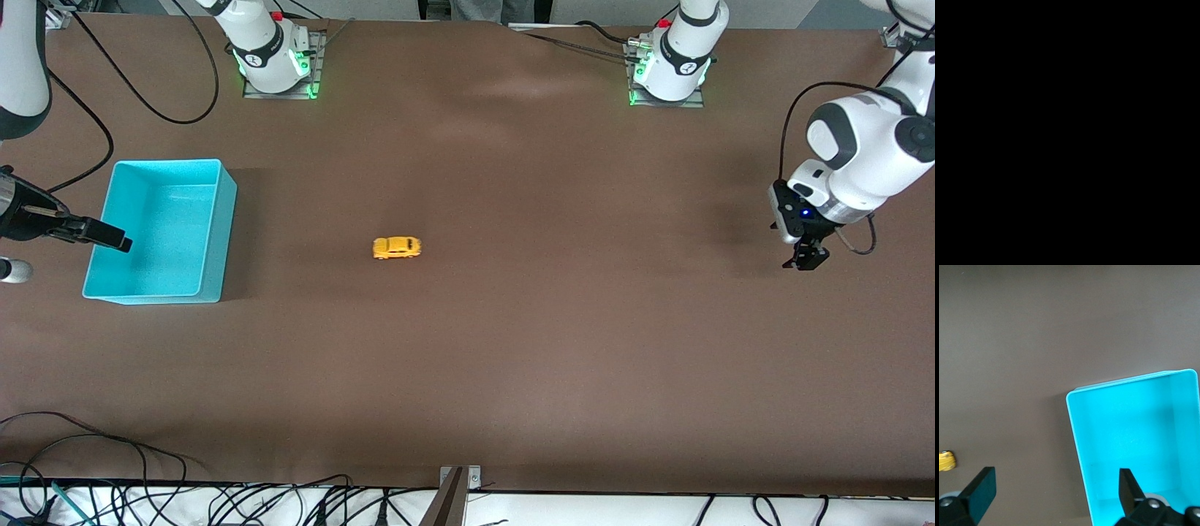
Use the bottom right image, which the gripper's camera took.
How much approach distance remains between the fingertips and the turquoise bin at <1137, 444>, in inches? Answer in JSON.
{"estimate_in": 13.2}
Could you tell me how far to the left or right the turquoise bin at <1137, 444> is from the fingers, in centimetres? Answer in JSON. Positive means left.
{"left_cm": -16.9}
